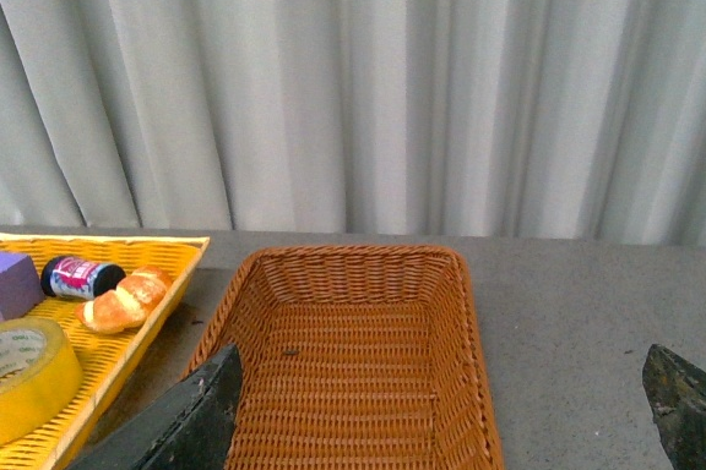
**Question:** To set a cup down right next to the tape, which side of the image should it go on, left or right?
[A] left
[B] right
**Answer:** [A]

**Question:** Suppose the picture is rotated 180 degrees. Which side of the gripper would the tape then be on, left or right?
[A] right
[B] left
**Answer:** [A]

